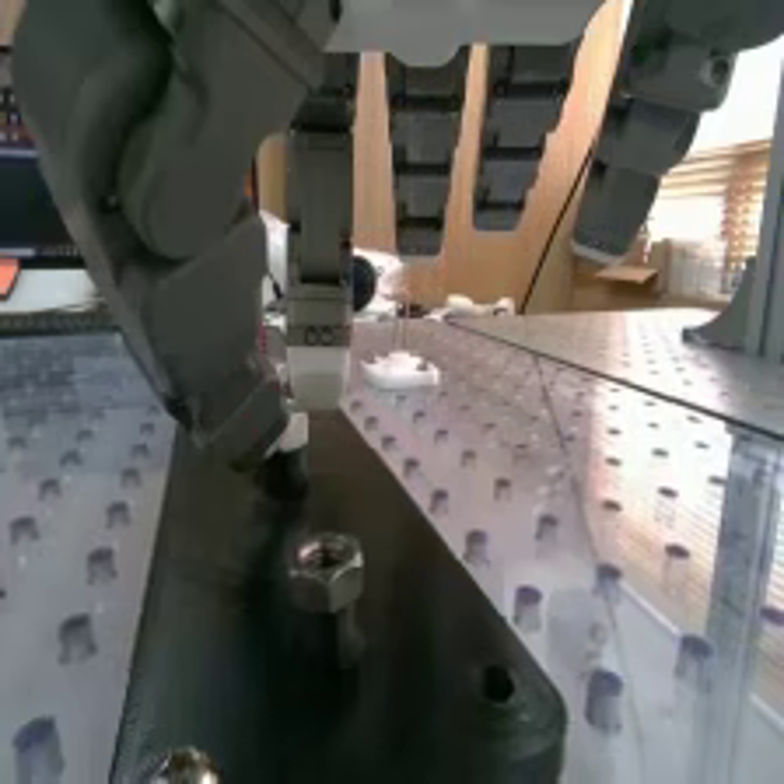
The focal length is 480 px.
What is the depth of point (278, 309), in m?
1.098
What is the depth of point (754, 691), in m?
0.091
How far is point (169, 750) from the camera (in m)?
0.071
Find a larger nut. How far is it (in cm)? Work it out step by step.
Position in the image: (330, 579)
Edges: (288, 572), (362, 572)
Apparent size = 362 - 288 = 74 px
True size ≈ 1.3 cm
Distance = focal length * true size / apparent size = 480 * 1.3 / 74 = 8.4 cm
